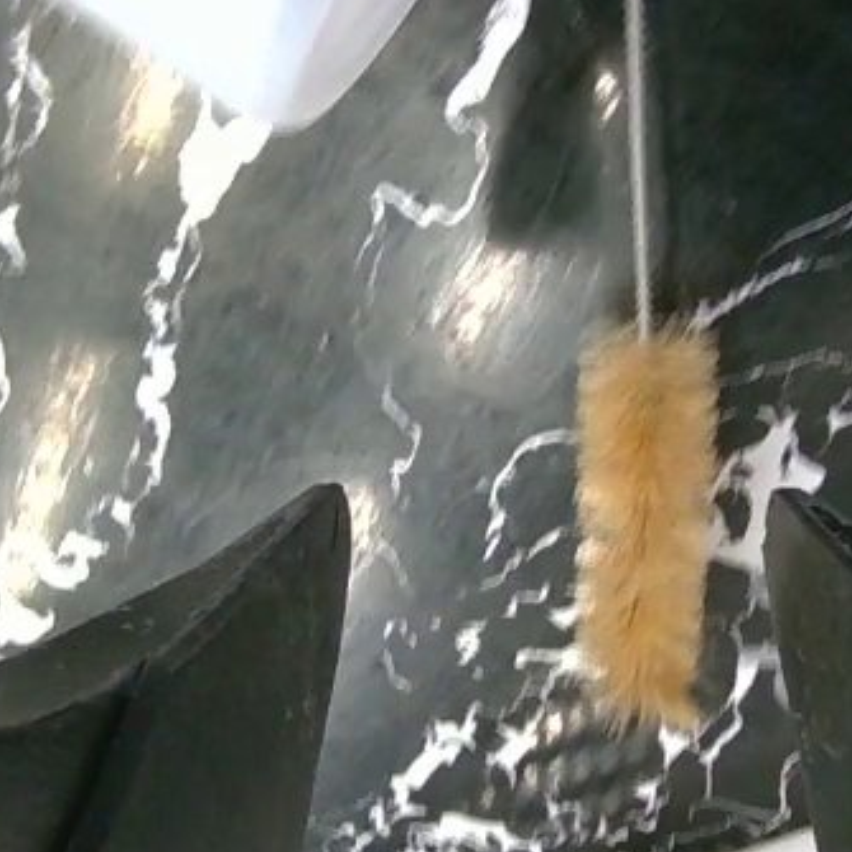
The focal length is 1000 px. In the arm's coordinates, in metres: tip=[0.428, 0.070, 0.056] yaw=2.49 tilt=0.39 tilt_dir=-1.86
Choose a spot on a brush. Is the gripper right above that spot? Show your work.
Brush: pixel (649, 390)
Where the gripper would land: (585, 389)
Gap right in the picture ~ 0.012 m
Gap up in the picture ~ 0.002 m
Picture right, in the arm's axes = (cos(yaw), sin(yaw)) = (cos(2.49), sin(2.49)) = (-0.795, 0.606)
Picture up, in the arm's axes = (-sin(yaw), cos(yaw)) = (-0.606, -0.795)
Move = gap right * picture right + gap up * picture up = 0.012 * (-0.795, 0.606) + 0.002 * (-0.606, -0.795) = (-0.011, 0.006) m
Target = tip + move = (0.428, 0.070) + (-0.011, 0.006) = (0.417, 0.076) m
Length of the move = sqrt((-0.011)**2 + 0.006**2) = 0.013 m
Lined up (within 0.02 m)? 0.013 < 0.02, so yes
